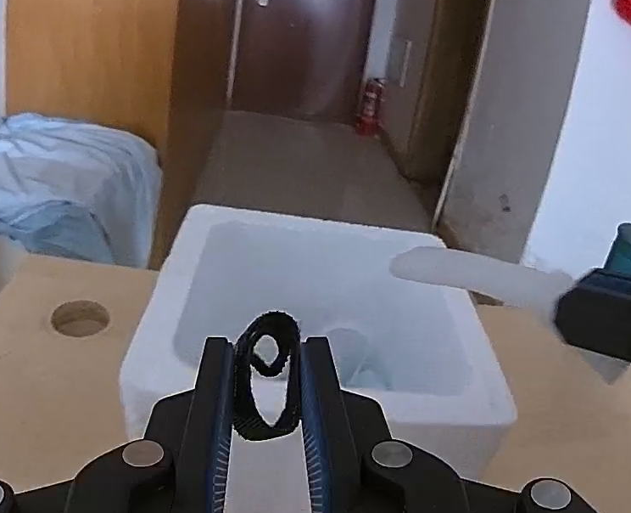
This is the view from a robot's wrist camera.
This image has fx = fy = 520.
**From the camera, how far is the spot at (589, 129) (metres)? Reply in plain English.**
In this image, the depth of the spot at (589, 129) is roughly 1.56 m.

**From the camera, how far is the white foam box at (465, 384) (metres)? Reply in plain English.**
In this image, the depth of the white foam box at (465, 384) is roughly 0.24 m.

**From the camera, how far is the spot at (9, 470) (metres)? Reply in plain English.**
In this image, the depth of the spot at (9, 470) is roughly 0.30 m.

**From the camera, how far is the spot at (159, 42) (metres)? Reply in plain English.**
In this image, the depth of the spot at (159, 42) is roughly 1.45 m.

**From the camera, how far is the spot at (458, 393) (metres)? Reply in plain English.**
In this image, the depth of the spot at (458, 393) is roughly 0.24 m.

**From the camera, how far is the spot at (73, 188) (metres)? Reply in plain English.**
In this image, the depth of the spot at (73, 188) is roughly 1.21 m.

